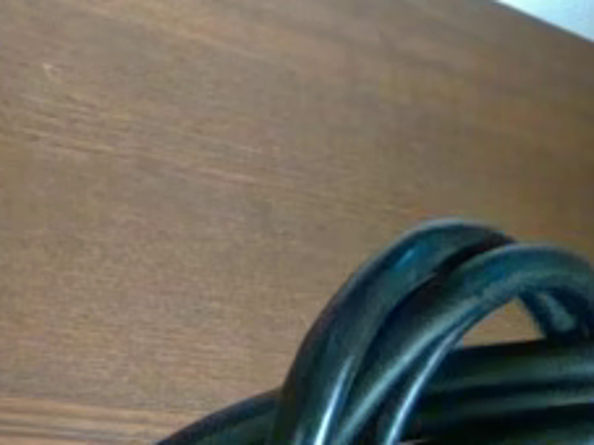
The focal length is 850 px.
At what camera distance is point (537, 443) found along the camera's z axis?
10.8cm

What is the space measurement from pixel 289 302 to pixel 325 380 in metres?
0.428

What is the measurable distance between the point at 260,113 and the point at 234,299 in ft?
0.441

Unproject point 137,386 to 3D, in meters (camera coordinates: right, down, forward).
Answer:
(-0.082, 0.084, 0.441)

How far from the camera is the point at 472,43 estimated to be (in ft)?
2.396

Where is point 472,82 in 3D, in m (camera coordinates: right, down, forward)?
(0.146, -0.117, 0.708)

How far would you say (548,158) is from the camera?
72.9 centimetres

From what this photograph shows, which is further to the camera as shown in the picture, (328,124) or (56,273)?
(328,124)

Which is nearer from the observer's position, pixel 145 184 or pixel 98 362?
pixel 98 362

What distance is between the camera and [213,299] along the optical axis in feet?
1.596

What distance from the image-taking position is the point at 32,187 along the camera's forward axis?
0.450 metres

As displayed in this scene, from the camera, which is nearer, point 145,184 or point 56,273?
point 56,273

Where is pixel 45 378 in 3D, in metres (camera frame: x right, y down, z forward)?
(-0.122, 0.076, 0.415)

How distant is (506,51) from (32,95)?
447mm

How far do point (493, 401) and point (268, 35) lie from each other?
0.512 m

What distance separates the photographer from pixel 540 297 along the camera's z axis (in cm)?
11.3

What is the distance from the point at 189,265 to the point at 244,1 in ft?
0.690

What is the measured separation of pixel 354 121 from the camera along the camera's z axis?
609mm

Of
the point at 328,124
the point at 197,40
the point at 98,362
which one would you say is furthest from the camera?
the point at 328,124

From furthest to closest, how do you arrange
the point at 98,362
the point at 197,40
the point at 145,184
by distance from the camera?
the point at 197,40
the point at 145,184
the point at 98,362

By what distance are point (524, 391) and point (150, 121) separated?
0.424 metres

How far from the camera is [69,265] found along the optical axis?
0.444 metres

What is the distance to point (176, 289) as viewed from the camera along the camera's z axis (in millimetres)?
475
